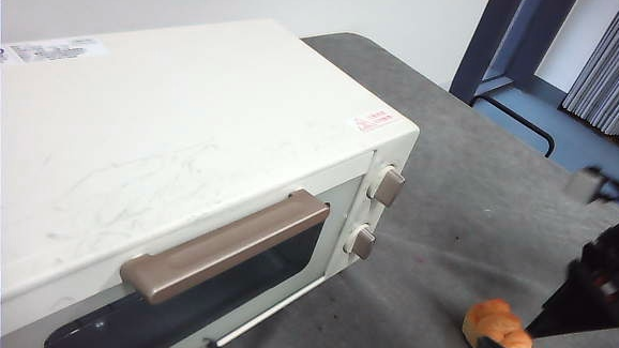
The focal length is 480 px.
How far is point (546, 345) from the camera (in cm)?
58.2
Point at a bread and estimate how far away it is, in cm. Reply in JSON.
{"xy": [503, 331], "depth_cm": 49.9}
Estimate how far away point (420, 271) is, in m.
0.613
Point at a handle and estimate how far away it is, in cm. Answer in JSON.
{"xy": [226, 246], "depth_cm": 28.5}
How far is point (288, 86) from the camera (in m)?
0.421
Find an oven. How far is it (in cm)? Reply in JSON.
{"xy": [162, 172], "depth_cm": 29.7}
